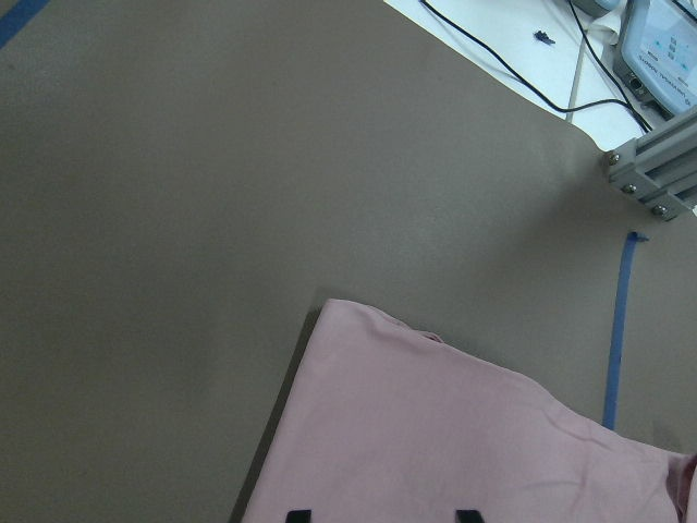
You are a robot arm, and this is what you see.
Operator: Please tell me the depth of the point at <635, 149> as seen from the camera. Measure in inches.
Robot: 14.7 in
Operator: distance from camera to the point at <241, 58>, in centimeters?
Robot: 29.4 cm
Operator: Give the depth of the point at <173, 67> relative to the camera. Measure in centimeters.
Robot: 27.4 cm
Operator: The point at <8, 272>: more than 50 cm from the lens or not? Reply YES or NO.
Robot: NO
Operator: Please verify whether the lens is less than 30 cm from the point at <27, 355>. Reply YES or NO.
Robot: YES
